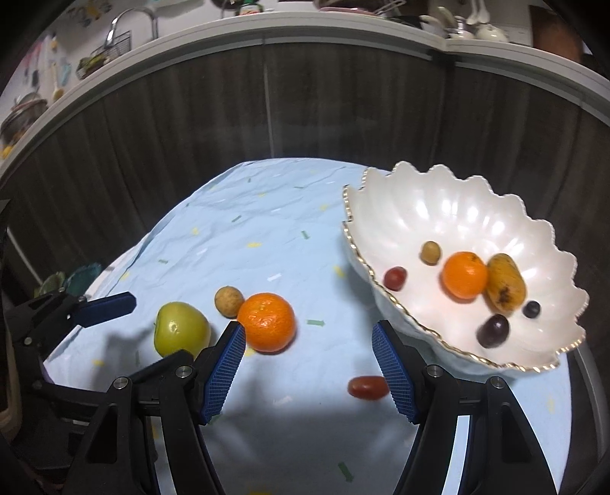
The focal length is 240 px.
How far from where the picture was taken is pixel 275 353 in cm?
17.1

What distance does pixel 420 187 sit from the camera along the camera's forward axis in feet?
0.903

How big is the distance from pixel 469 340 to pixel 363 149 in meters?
0.503

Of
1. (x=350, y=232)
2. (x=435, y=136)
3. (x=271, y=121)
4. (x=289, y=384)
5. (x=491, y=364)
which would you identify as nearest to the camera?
(x=491, y=364)

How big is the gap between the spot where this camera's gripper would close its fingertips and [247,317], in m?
0.056

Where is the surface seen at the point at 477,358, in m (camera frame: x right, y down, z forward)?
(0.085, 0.049, 0.088)

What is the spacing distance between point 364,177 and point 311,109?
0.319 m

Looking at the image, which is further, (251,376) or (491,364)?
(251,376)

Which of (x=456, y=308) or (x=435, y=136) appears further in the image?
(x=435, y=136)

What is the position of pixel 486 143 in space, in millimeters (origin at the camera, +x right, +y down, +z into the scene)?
(383, -256, 348)

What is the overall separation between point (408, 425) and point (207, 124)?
0.585 meters

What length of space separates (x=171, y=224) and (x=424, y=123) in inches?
24.37

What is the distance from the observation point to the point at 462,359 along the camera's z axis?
97 millimetres

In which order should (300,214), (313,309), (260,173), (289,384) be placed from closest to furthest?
(289,384) → (313,309) → (300,214) → (260,173)

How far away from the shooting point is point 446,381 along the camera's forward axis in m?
0.065

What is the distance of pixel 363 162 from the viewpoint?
1.801 ft

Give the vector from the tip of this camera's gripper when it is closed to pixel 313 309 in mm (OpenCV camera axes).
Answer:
(3, 5, 72)

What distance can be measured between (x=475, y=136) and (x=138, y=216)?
2.892 feet

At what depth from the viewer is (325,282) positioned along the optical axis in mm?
223

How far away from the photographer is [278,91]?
0.396m

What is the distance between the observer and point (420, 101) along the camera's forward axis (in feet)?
1.436

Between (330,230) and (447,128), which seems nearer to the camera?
(330,230)

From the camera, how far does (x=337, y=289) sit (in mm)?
216

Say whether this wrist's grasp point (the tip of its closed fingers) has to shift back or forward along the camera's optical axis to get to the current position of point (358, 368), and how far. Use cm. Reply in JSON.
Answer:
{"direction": "forward", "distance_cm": 3.1}

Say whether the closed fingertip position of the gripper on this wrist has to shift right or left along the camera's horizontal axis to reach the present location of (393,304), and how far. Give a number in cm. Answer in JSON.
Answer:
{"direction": "right", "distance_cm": 4.4}

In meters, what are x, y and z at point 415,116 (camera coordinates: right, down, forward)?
(0.272, -0.369, 0.468)

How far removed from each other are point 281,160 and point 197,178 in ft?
0.730
